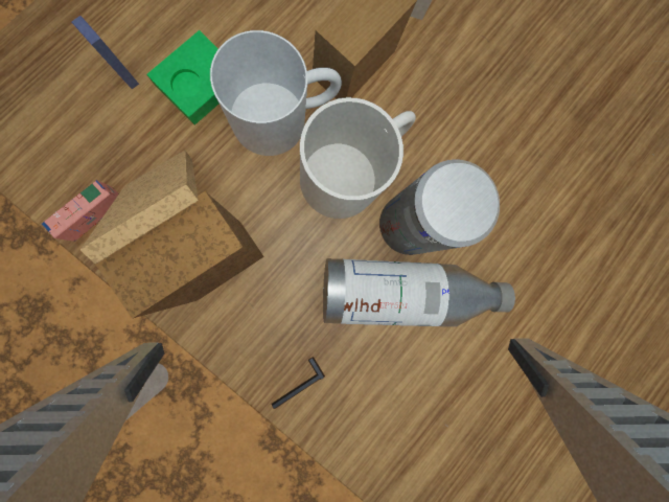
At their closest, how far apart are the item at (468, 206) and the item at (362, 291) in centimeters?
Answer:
Around 0.9 cm.
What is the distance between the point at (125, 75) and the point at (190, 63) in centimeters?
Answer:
Around 6.2 cm.
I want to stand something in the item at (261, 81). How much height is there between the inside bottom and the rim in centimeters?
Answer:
Around 7.6 cm.
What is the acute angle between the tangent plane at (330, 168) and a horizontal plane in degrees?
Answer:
Around 0 degrees.
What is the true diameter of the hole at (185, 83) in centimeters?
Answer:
Around 2.9 cm.
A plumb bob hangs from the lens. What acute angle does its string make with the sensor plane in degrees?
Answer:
Around 83 degrees.
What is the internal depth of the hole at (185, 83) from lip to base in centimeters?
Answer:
Around 0.5 cm.
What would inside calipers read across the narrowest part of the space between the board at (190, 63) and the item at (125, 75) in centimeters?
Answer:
Around 1.4 cm.
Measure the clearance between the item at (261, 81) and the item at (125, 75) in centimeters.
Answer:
Around 9.5 cm.
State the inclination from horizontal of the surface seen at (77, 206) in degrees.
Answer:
Around 0 degrees.
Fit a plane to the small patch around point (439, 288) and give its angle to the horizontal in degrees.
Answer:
Around 14 degrees.
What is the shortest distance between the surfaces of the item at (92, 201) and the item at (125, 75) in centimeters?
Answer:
Around 10.3 cm.
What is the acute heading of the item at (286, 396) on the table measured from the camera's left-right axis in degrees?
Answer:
Around 31 degrees.
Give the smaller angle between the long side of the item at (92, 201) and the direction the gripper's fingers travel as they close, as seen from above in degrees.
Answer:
Around 42 degrees.
